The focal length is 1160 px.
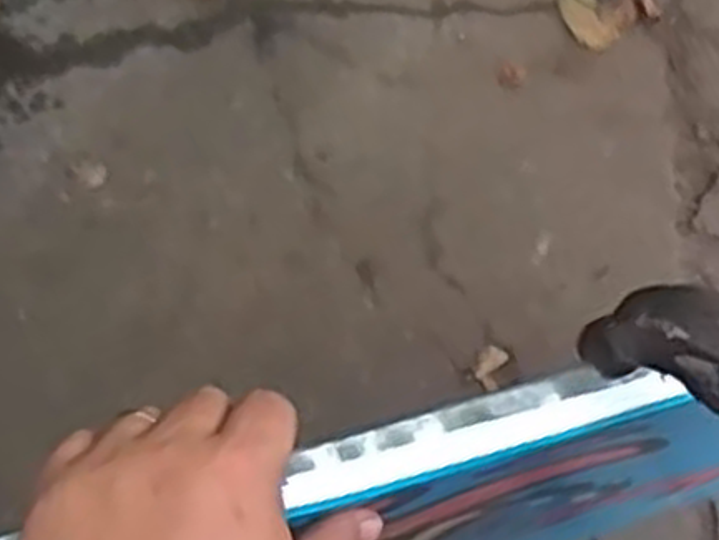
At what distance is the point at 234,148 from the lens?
1533 mm

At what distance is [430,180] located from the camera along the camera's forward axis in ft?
5.028

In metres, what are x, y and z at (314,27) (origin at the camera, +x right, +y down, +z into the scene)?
(-0.064, -0.346, 1.625)

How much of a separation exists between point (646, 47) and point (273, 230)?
2.005 ft

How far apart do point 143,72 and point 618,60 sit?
2.191 ft

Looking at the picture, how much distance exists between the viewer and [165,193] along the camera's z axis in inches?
57.17

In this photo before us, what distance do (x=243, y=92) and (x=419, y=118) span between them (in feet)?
0.799

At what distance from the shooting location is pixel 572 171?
5.098 ft

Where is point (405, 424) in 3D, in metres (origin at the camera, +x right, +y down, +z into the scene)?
(0.017, 0.057, 0.435)

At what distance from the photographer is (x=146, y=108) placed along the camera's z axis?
1.548 metres

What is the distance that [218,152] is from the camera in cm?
153.1

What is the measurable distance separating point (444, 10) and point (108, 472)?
1.369m

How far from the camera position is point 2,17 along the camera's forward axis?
157.6cm

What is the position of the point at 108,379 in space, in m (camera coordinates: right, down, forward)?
(-0.294, 0.126, 1.372)

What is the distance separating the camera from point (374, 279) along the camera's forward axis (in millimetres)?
1472

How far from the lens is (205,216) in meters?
1.453
